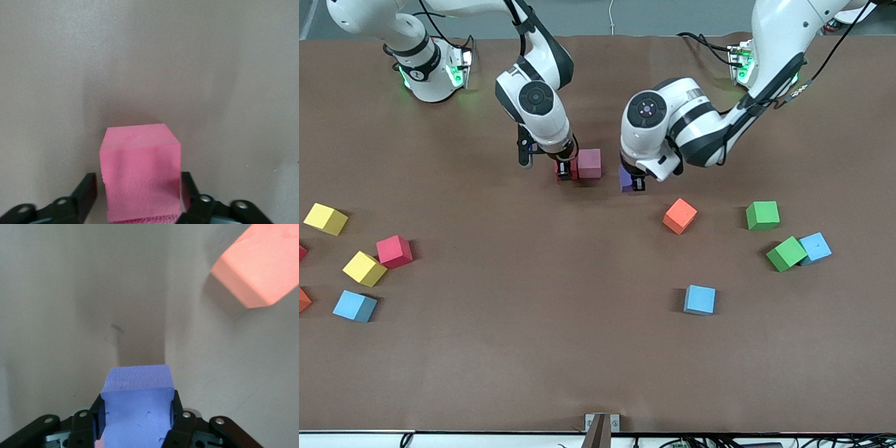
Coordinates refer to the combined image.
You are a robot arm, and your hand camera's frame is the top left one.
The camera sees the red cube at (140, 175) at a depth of 128 millimetres.
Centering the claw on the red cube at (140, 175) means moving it 4 millimetres right and 19 millimetres up.
